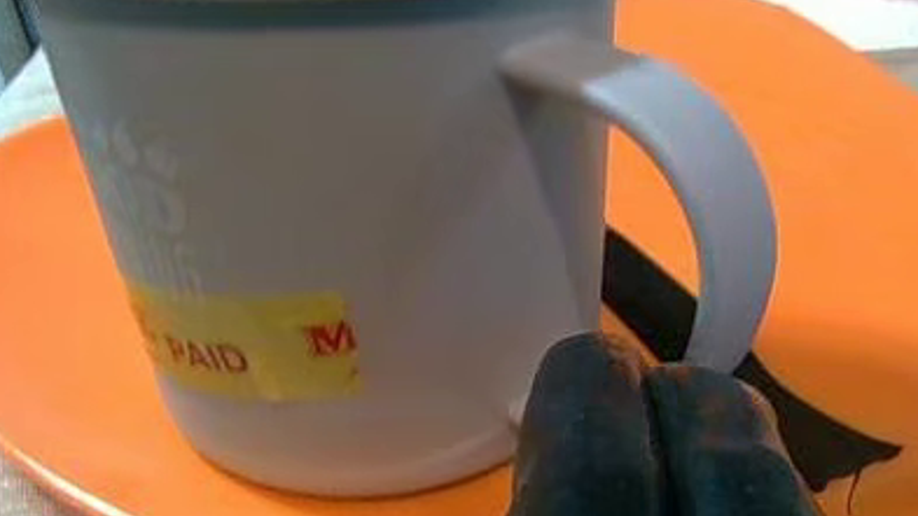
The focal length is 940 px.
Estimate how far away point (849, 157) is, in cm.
22.9
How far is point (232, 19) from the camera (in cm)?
10.8
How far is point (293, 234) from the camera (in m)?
0.12
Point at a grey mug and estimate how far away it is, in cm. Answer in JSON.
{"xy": [321, 155], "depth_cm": 11.6}
